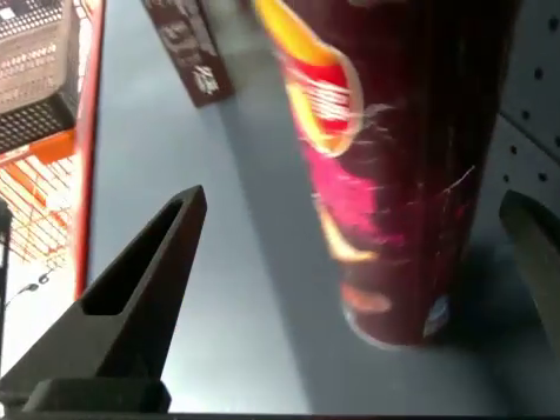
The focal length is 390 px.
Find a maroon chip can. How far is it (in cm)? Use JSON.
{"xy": [392, 62], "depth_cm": 8.5}
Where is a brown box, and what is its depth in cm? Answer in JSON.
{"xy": [182, 45], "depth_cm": 33.4}
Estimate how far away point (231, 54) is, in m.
0.460
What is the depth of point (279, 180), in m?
0.325
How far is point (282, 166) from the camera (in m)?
0.335
